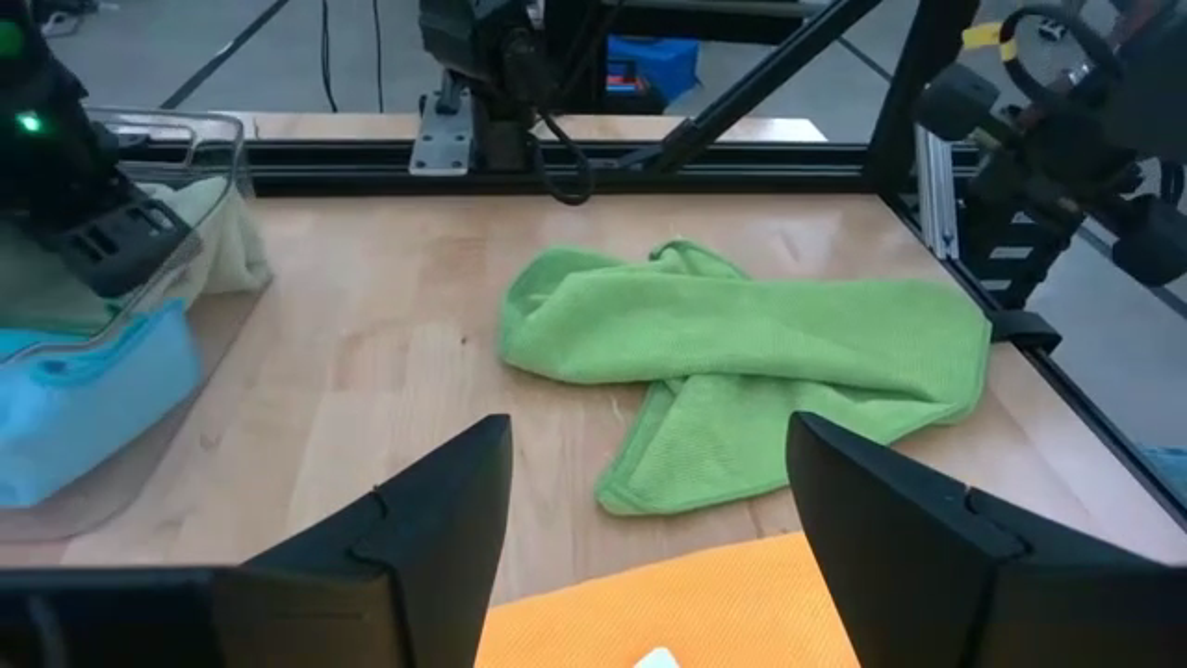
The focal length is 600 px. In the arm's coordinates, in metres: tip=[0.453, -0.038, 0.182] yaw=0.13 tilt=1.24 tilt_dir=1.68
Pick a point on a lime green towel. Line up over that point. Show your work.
Lime green towel: pixel (752, 342)
Where the gripper would land: below the image
Gap right in the image ≈ 0.095 m
Gap up in the image ≈ 0.219 m
Image right, in the arm's axes = (cos(yaw), sin(yaw)) = (cos(0.13), sin(0.13)) = (0.992, 0.130)
Image up, in the arm's axes = (-sin(yaw), cos(yaw)) = (-0.130, 0.992)
Move = gap right × image right + gap up × image up = 0.095 × (0.992, 0.130) + 0.219 × (-0.130, 0.992) = (0.066, 0.230) m
Target = tip + move = (0.453, -0.038) + (0.066, 0.230) = (0.519, 0.192) m
Distance to move = √(0.066² + 0.230²) = 0.239 m
Lined up to begin with (within 0.02 m)? 0.239 ≥ 0.02, so no
